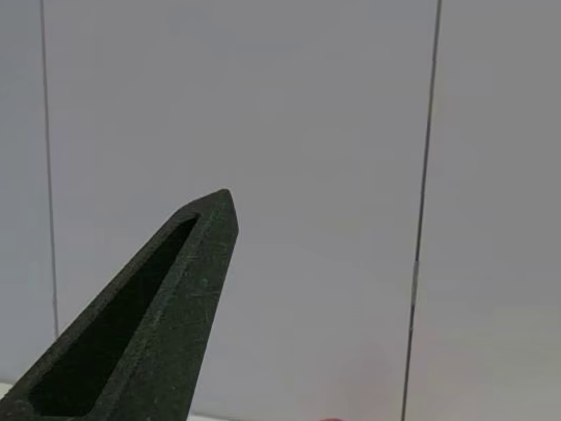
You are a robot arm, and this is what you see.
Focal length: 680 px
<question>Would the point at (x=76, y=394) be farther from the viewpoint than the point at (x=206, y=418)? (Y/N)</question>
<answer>N</answer>
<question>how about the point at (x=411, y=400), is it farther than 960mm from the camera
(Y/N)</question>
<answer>N</answer>
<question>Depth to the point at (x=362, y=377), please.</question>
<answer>721mm</answer>
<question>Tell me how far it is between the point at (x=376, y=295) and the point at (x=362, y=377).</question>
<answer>98mm</answer>
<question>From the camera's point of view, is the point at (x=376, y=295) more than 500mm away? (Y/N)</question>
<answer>Y</answer>
